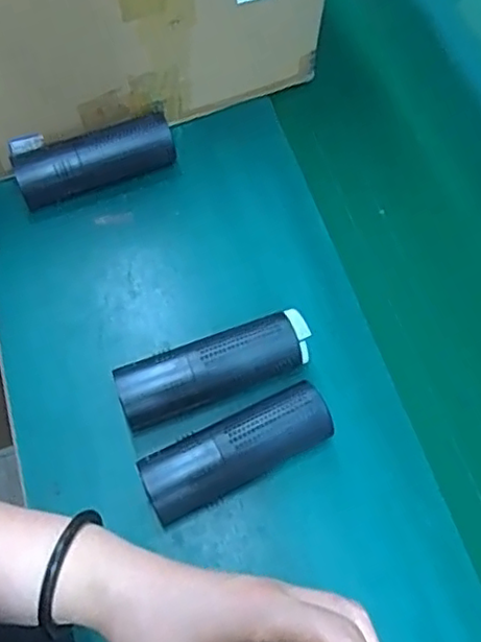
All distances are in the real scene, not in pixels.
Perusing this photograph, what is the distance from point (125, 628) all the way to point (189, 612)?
3.0 centimetres

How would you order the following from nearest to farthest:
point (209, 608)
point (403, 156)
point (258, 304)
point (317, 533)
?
point (209, 608), point (317, 533), point (258, 304), point (403, 156)

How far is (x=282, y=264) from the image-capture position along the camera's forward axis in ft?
2.173

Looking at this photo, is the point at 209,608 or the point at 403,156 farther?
the point at 403,156

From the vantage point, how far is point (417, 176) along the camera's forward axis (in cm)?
72.3

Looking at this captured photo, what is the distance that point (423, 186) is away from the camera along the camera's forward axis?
2.362ft

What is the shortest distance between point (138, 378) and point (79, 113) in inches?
11.23

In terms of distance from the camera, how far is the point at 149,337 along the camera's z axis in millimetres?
644

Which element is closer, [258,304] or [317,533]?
[317,533]

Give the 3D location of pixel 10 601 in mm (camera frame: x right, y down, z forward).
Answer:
(-109, 133, 325)

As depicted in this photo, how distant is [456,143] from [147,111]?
1.134 ft

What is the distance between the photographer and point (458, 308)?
27.25 inches

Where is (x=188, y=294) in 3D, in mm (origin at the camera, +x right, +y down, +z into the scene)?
(-52, -26, 661)

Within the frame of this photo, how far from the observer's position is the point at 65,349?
0.634 metres

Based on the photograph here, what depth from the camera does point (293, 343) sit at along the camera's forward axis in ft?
1.947

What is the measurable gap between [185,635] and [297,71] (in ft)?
2.033

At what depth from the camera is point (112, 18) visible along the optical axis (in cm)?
58.9

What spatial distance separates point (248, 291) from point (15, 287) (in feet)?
0.754

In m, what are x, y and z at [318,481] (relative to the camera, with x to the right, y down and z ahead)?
(0.069, 0.141, 0.596)

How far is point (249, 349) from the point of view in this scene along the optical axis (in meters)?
0.586

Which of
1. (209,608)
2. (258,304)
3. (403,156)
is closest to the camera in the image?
(209,608)

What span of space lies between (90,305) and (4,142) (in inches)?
7.39

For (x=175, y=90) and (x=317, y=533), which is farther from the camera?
(x=175, y=90)
